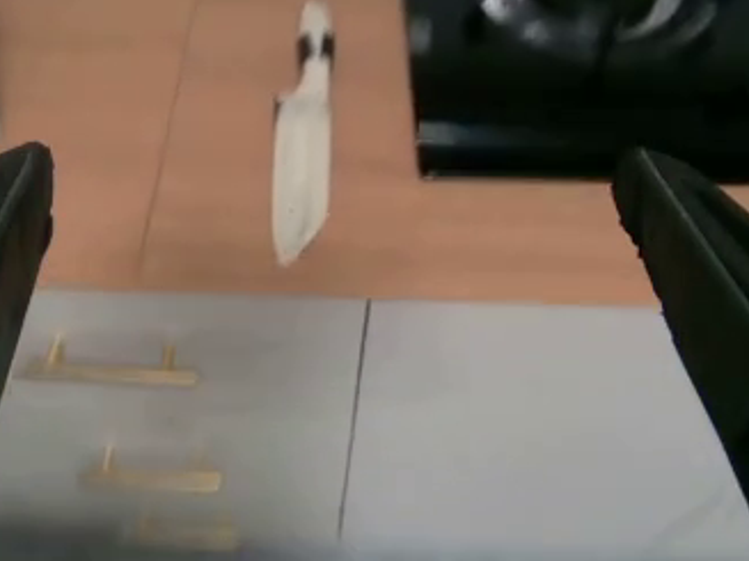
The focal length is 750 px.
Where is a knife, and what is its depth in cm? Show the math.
Position in the image: (303, 138)
Opposite edges: (273, 131), (330, 133)
Size in pixels = √((330 - 273)² + (133 - 131)²) = 57 px
Real size ≈ 4.3 cm
Distance from the camera = focal length · real size / size in pixels = 750 · 4.3 / 57 = 56.6 cm
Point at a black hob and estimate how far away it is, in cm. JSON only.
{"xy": [699, 26], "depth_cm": 64.9}
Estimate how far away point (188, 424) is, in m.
0.753
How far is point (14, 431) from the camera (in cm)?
77.1
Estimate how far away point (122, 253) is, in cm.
51.3
